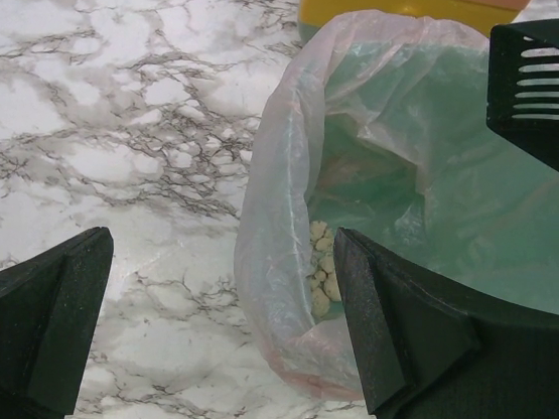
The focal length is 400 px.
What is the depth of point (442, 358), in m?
0.071
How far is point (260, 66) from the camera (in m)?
0.546
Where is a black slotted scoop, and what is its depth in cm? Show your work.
Location: (524, 48)
Endpoints: (522, 22), (522, 149)
Span in the image = 149 - 22 = 127 px
Real span ≈ 6.8 cm
Distance = focal length * real span / span in the image = 400 * 6.8 / 127 = 21.4 cm
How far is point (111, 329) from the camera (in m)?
0.420
